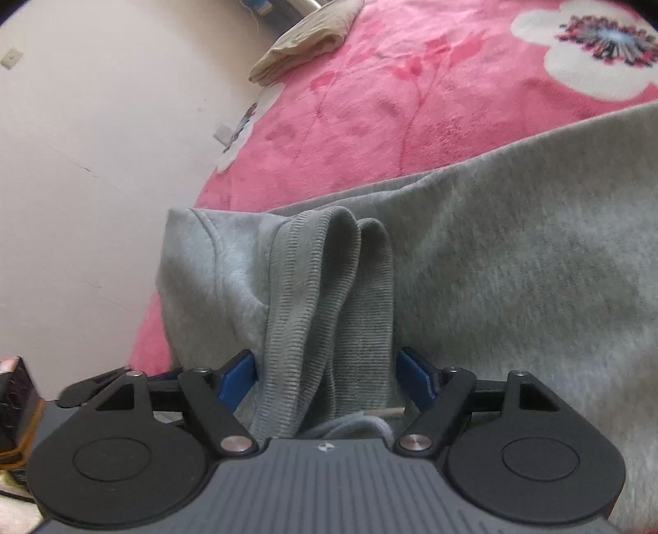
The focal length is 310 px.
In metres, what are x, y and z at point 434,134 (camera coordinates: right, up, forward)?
(0.077, 0.109, 0.196)

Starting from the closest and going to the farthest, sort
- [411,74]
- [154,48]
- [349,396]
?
[349,396] → [411,74] → [154,48]

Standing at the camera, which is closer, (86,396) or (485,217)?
(485,217)

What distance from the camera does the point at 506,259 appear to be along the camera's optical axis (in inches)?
4.54

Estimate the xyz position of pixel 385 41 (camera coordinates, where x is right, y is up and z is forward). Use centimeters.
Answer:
(7.7, 33.1, 31.8)

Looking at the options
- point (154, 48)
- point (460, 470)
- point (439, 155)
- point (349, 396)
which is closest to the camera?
point (460, 470)

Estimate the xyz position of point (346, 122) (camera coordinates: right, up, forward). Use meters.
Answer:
(0.017, 0.160, 0.275)

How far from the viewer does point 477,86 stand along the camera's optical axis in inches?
7.39

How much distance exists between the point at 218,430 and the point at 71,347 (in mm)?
1195

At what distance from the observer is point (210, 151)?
1.138 metres

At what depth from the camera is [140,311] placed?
1.018 metres

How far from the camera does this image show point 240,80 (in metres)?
1.148

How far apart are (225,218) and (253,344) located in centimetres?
10.9

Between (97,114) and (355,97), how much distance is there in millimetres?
1089

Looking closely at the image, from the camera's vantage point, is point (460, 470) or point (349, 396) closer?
point (460, 470)

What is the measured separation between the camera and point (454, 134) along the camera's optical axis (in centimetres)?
18.4

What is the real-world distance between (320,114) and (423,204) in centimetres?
23.2

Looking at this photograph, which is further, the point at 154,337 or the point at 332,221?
the point at 154,337

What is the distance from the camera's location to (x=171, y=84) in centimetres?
94.0

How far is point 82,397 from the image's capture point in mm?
197

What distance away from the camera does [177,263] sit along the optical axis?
0.194 m

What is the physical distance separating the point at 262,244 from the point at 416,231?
0.264 ft

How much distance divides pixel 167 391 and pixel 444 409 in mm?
77
